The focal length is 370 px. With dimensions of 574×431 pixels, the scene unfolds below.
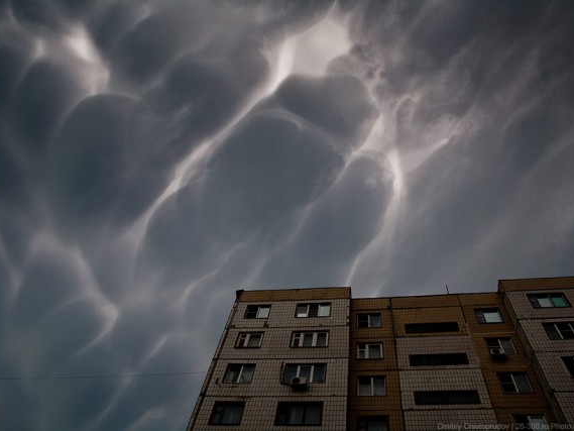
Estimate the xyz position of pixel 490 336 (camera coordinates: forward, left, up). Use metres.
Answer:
(28.14, -15.30, -9.14)

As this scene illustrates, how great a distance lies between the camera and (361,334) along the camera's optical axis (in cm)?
3060

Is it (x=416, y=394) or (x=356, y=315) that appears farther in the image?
(x=356, y=315)

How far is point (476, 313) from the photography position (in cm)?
3023

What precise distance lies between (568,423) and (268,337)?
64.3 ft

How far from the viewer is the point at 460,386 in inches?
986

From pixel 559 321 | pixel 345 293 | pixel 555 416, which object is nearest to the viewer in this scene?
pixel 555 416

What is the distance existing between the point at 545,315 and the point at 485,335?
4522 millimetres

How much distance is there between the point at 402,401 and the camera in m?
24.9

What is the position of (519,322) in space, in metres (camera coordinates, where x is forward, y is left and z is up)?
(27.71, -17.13, -7.95)

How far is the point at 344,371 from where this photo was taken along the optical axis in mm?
26415

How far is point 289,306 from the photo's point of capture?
108ft

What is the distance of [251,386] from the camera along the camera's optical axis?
26.4 metres

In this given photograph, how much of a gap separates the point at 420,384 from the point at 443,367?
222 centimetres

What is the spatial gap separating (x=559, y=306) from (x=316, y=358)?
1887 centimetres

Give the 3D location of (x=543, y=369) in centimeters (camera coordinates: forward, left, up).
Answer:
(2422, -1652, -1000)

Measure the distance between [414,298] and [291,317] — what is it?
1091 cm

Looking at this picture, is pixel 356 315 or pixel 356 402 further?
pixel 356 315

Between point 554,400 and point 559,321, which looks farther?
point 559,321

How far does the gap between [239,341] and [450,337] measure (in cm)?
1650

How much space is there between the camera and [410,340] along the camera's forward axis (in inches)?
1144

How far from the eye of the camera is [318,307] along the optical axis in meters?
32.8

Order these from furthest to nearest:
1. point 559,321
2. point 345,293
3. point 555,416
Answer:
point 345,293
point 559,321
point 555,416
